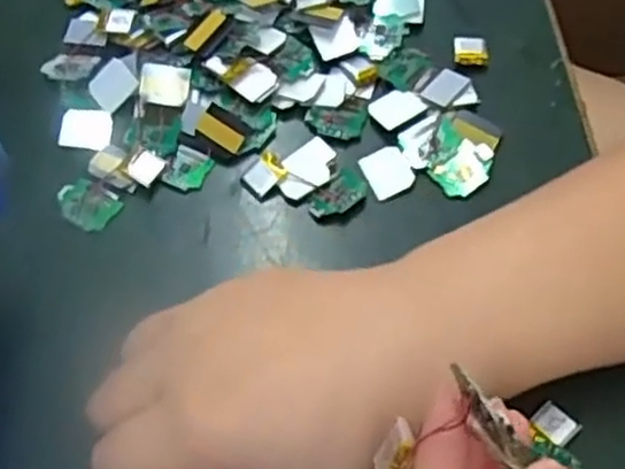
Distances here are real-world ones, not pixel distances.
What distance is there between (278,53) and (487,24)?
9.9 cm

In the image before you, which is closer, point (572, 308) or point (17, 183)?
point (572, 308)

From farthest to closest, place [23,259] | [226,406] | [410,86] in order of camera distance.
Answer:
[410,86] → [23,259] → [226,406]

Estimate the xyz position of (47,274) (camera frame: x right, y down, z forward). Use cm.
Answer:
(-10.9, 1.6, 33.3)

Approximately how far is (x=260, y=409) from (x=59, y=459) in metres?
0.108

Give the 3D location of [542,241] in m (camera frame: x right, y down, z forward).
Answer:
(0.075, 0.002, 0.271)

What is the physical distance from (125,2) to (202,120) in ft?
0.254

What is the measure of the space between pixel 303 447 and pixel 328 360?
2.7 cm

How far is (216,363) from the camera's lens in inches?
9.96

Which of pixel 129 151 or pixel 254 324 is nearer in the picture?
pixel 254 324

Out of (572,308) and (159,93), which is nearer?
(572,308)

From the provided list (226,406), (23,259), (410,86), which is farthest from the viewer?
(410,86)

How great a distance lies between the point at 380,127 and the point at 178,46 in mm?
98

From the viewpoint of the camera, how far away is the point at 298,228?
0.344 m

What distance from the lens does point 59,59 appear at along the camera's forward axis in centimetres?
37.6

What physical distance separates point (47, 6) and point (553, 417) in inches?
11.60

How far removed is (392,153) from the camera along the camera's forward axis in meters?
0.358

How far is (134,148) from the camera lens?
1.165 ft

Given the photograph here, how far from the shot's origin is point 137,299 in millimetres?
334

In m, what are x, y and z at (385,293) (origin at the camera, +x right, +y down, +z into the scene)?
(0.023, 0.019, 0.266)

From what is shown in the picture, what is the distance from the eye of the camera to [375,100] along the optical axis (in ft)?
1.212

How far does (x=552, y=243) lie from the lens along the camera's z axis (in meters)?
0.271

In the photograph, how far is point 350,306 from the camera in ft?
0.869
